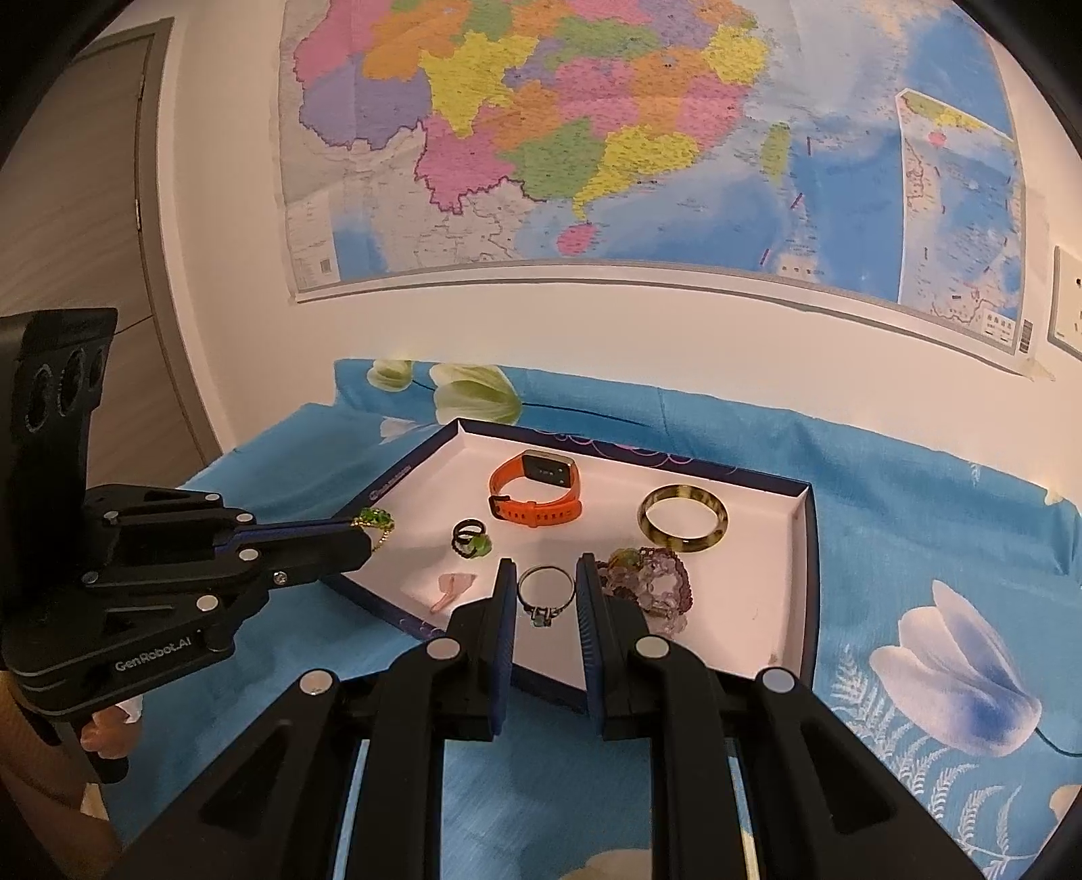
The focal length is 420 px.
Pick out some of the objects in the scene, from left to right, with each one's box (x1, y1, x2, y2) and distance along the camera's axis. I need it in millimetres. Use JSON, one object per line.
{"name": "white shallow box", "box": [325, 420, 819, 709], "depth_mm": 214}
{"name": "pink hair clip", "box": [429, 573, 477, 614], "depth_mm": 242}
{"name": "black ring", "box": [451, 519, 486, 559], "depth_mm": 270}
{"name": "orange smartwatch", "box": [489, 449, 582, 528], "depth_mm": 311}
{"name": "green brown bangle", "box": [638, 484, 728, 553], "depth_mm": 254}

